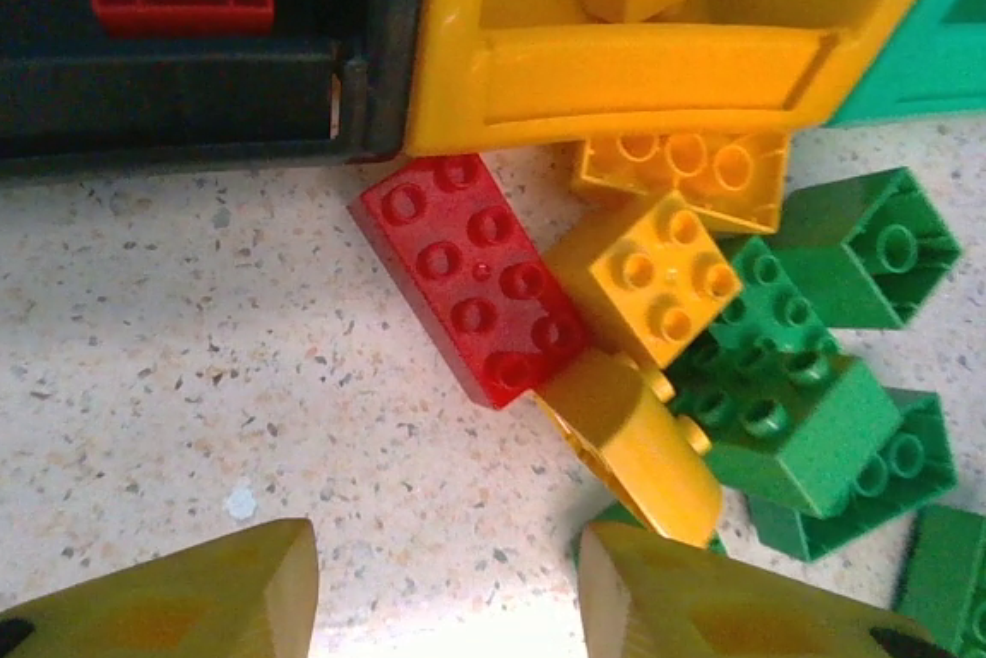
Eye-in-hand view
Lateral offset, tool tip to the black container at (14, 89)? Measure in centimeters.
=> Close to 7.7 centimeters left.
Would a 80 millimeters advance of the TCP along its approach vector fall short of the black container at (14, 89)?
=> no
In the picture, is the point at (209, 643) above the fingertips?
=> No.
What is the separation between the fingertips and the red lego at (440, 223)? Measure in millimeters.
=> My estimate: 90 millimeters.
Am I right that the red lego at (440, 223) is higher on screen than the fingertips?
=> Yes.
